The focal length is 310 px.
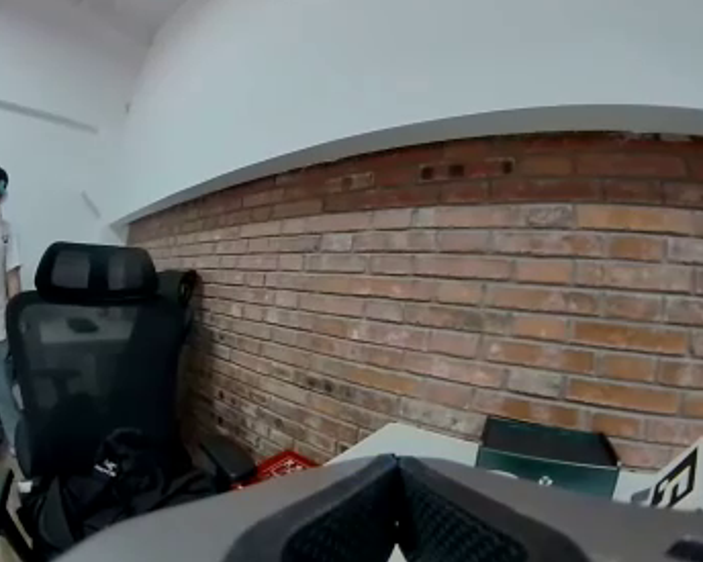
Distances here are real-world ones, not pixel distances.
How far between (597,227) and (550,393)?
0.35 m

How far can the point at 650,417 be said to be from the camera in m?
0.39

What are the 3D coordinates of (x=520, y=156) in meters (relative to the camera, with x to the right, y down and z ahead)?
(0.363, -0.283, 0.598)

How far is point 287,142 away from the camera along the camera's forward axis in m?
0.83

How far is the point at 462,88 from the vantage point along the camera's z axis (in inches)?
21.25

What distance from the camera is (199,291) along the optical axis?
4.478 feet

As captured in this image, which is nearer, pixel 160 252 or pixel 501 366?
pixel 501 366

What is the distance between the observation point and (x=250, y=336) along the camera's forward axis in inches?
43.42

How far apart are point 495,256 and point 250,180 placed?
963 millimetres

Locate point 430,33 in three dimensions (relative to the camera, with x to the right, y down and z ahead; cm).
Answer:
(16.1, -57.0, 59.2)

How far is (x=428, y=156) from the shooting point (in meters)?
0.73

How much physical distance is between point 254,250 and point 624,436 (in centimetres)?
120.1

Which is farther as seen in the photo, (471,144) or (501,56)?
(471,144)

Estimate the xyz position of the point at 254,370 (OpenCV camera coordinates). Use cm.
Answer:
(-35.6, 32.0, 108.2)

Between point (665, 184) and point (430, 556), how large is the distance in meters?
0.73

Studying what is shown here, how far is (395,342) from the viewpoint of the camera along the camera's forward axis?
0.75m

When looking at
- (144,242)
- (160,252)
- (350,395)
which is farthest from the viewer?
(144,242)

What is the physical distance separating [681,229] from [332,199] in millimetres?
865

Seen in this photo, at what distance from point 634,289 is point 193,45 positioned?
2.21m

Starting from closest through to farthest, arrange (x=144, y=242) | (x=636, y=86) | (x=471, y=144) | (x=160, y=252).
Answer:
(x=636, y=86) → (x=471, y=144) → (x=160, y=252) → (x=144, y=242)

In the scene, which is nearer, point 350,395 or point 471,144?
point 471,144

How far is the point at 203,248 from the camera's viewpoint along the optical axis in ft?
4.49

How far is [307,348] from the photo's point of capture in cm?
92.6
